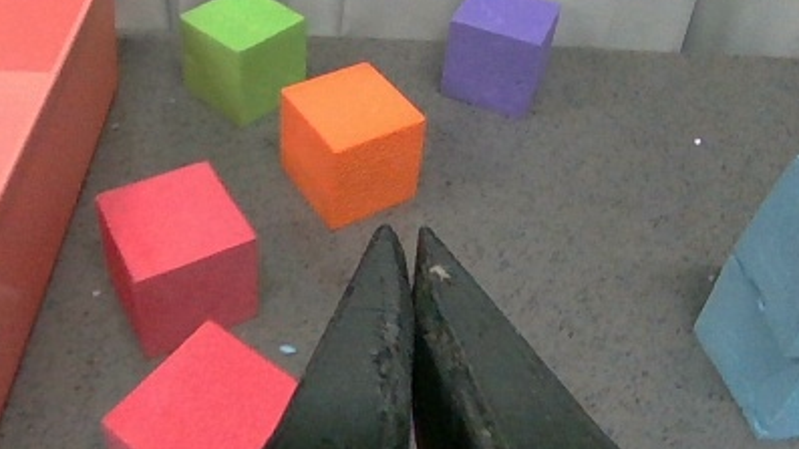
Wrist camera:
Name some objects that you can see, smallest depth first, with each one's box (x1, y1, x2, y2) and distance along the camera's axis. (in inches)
red cube: [97, 161, 258, 356], 14.1 in
orange cube: [280, 62, 427, 230], 16.8 in

